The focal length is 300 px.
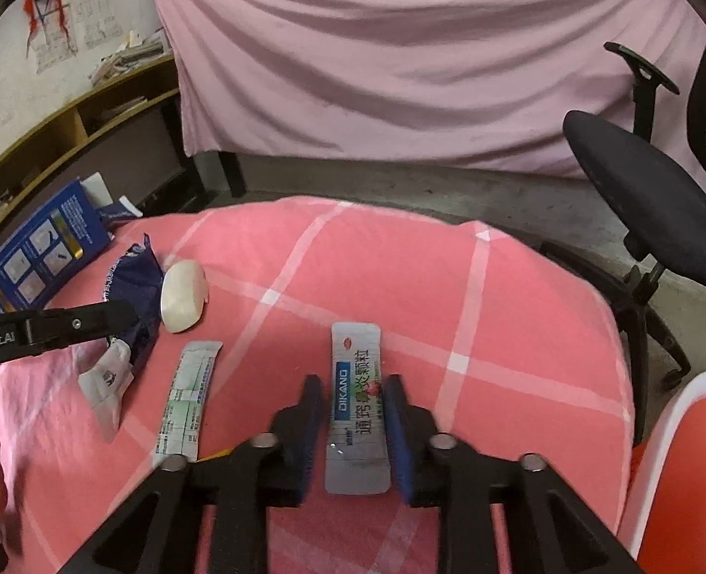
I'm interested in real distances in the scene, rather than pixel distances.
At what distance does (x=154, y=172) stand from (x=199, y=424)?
140.9 centimetres

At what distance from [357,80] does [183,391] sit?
855 mm

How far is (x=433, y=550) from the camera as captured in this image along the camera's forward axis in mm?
71

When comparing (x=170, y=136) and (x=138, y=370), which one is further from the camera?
(x=170, y=136)

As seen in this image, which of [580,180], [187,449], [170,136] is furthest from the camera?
[170,136]

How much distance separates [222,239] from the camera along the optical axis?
0.674 ft

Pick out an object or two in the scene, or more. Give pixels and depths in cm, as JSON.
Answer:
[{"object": "white sachet", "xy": [357, 405], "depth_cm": 11.8}]

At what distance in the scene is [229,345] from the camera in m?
0.15

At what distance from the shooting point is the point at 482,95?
2.022 feet

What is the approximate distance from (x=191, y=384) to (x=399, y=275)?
0.12m

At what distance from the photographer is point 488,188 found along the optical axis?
88.1 centimetres

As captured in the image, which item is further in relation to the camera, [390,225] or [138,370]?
[390,225]

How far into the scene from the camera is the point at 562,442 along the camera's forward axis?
9.5cm

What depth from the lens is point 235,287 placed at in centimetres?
17.4

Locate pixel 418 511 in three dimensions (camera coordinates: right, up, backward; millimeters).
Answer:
(24, -79, -84)

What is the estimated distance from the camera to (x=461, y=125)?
2.283ft

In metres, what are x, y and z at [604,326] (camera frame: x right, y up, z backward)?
(0.161, -0.022, -0.143)

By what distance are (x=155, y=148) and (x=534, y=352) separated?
1490mm
